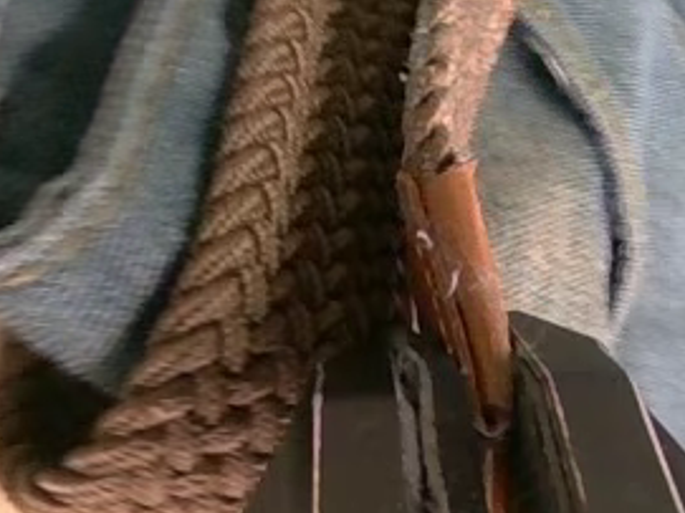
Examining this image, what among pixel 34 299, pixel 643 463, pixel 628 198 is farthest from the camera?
pixel 628 198

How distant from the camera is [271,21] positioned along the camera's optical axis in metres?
0.117

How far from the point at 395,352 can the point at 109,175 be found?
37 mm

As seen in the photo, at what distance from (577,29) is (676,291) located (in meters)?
0.063

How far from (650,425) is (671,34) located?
0.551 ft

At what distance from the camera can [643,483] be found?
0.218ft

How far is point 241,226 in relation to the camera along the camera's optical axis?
3.85 inches

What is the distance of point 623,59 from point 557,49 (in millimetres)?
28

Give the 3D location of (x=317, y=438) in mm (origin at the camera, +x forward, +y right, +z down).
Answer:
(71, -2, 13)

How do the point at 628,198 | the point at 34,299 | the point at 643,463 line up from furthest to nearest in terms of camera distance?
the point at 628,198
the point at 34,299
the point at 643,463

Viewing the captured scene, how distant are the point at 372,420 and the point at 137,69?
0.185ft

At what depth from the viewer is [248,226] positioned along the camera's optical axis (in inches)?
3.85

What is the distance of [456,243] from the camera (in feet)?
0.275

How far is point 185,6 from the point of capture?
11.9 cm

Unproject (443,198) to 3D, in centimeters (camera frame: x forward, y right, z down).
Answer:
(8.5, 0.9, -0.5)

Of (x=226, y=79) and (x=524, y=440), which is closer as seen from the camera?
(x=524, y=440)

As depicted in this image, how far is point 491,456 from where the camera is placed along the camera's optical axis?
0.077 m

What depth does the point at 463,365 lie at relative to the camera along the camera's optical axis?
0.267ft

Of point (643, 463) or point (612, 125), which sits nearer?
point (643, 463)

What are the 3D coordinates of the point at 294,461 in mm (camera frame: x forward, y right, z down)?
(70, -3, 15)

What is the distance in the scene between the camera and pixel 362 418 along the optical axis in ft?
0.241

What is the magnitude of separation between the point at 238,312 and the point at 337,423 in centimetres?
2.5
